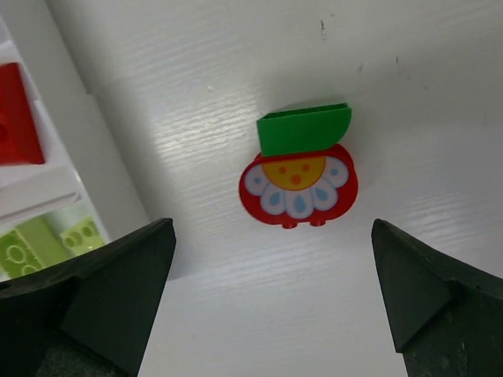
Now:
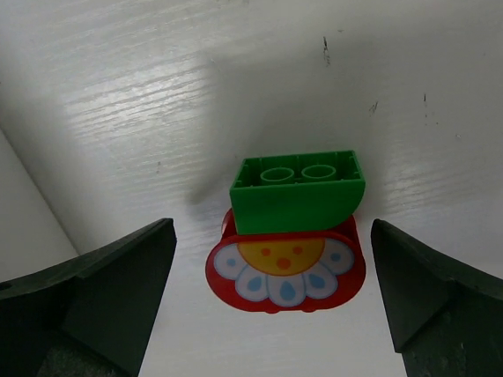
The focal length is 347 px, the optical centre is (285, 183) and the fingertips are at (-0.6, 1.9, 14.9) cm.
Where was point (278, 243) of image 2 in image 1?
[291, 162]
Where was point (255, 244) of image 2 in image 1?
[274, 164]
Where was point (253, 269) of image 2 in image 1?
[273, 186]
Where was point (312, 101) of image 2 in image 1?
[315, 66]
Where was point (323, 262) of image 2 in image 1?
[325, 176]
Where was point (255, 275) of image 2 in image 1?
[275, 191]
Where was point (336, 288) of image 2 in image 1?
[337, 200]
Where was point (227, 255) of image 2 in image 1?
[255, 174]
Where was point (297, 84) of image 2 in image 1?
[303, 54]
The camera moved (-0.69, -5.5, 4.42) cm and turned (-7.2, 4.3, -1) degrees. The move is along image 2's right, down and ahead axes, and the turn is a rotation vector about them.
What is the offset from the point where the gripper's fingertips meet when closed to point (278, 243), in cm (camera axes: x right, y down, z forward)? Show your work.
In image 1: (291, 162)
Lens distortion: small
Without the rotation = (291, 162) rotated by (7.2, -4.3, 1) degrees = (266, 117)
Parallax in y = 117 − 243 = -126 px
Pixels from centre = 117 − 183 = -66 px
Depth = (focal length × move down − pixels from centre × move ahead) ÷ parallax = (347 × (-5.5) − (-66) × 4.42) ÷ (-126) = (-1908.5 − (-291.72)) ÷ (-126) = -1616.78 ÷ (-126) = 12.8 cm
Right of the camera = (x − centre x) × depth ÷ focal length = (278 − 285) × 12.8 ÷ 347 = -0.3 cm
Down from the camera = (y − centre y) × depth ÷ focal length = (243 − 183) × 12.8 ÷ 347 = 2.2 cm
Offset = (right, down, depth) − fingertips = (-0.3, 2.2, 12.8) − (-0.6, 1.9, 14.9) = (0.3, 0.3, -2.1) cm
Would closing now pinch that exact spot? maybe
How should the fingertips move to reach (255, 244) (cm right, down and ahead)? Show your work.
In image 1: (274, 164)
Lens distortion: small
Without the rotation = (274, 164) rotated by (7.2, -4.3, 1) degrees = (248, 119)
Parallax in y = 119 − 244 = -125 px
Pixels from centre = 119 − 183 = -64 px
Depth = (focal length × move down − pixels from centre × move ahead) ÷ parallax = (347 × (-5.5) − (-64) × 4.42) ÷ (-125) = (-1908.5 − (-282.88)) ÷ (-125) = -1625.62 ÷ (-125) = 13.0 cm
Right of the camera = (x − centre x) × depth ÷ focal length = (255 − 285) × 13.0 ÷ 347 = -1.1 cm
Down from the camera = (y − centre y) × depth ÷ focal length = (244 − 183) × 13.0 ÷ 347 = 2.3 cm
Offset = (right, down, depth) − fingertips = (-1.1, 2.3, 13.0) − (-0.6, 1.9, 14.9) = (-0.5, 0.4, -1.9) cm
Would closing now pinch that exact spot? maybe
